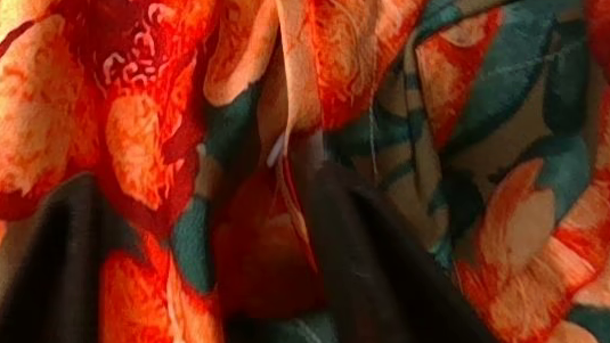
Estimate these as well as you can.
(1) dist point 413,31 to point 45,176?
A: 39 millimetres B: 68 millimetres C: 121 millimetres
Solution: C: 121 millimetres
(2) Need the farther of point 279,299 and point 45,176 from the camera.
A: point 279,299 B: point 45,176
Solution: A: point 279,299
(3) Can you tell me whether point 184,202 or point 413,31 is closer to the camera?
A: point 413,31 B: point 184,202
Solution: B: point 184,202
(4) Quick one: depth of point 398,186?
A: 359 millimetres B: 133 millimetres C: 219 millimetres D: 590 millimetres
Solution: C: 219 millimetres
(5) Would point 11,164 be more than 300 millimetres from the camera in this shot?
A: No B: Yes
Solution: A: No
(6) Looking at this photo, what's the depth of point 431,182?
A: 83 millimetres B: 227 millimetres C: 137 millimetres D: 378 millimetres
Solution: B: 227 millimetres
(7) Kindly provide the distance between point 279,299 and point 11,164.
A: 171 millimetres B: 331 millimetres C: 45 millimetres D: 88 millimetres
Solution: D: 88 millimetres
